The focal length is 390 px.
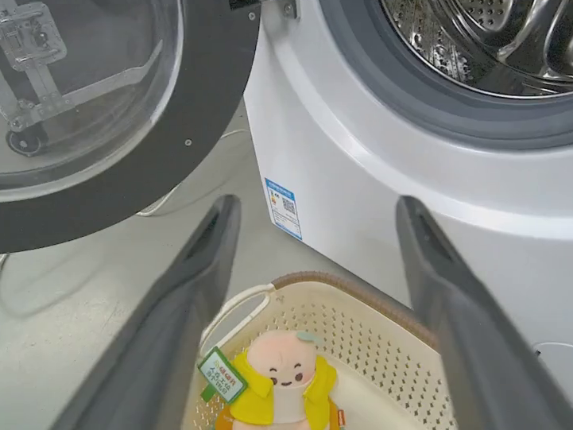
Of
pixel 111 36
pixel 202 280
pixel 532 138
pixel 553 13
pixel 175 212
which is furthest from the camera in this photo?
pixel 175 212

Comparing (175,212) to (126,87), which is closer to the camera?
(126,87)

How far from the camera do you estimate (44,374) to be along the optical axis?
60.4 centimetres

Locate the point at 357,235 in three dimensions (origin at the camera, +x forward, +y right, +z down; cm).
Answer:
(54.7, 9.9, 2.9)

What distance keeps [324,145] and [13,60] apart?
0.331m

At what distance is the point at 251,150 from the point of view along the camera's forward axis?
0.989m

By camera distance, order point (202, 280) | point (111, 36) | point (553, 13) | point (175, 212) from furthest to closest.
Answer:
point (175, 212) > point (553, 13) > point (111, 36) > point (202, 280)

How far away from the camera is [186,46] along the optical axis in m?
0.394

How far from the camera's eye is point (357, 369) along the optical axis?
1.687 feet

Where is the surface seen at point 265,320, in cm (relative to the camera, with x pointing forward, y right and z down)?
(47.0, -2.4, 12.3)

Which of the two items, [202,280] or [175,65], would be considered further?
[175,65]

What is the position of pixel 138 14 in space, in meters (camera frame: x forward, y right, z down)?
(0.372, -0.145, -0.195)

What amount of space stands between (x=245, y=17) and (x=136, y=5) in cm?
10.6

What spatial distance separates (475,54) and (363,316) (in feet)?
1.595

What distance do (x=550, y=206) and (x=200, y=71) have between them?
0.368 metres

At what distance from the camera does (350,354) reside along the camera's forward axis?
0.514 metres

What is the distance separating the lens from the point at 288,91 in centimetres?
47.4

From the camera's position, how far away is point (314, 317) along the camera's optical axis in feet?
1.652

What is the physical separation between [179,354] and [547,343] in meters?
0.457

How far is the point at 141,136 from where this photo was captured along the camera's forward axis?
44.1cm

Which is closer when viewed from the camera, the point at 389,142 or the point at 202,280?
the point at 202,280

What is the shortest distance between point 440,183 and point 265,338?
249 millimetres

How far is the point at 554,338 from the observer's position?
393mm
